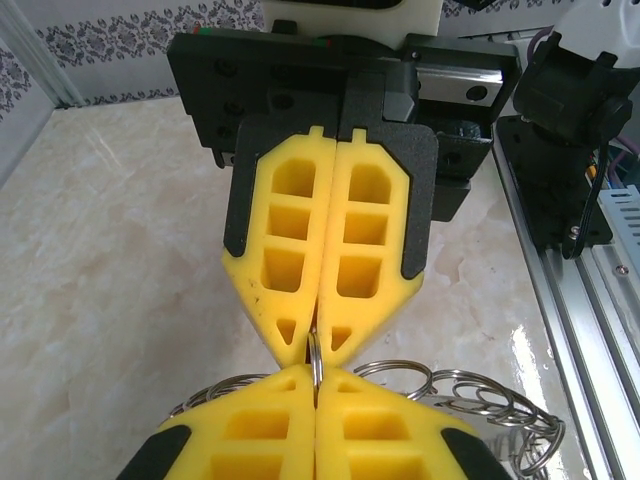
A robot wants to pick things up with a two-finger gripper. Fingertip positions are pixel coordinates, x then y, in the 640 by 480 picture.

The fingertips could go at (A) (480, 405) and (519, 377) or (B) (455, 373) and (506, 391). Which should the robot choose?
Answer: A

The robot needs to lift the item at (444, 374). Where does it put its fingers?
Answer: [[466, 394], [477, 364]]

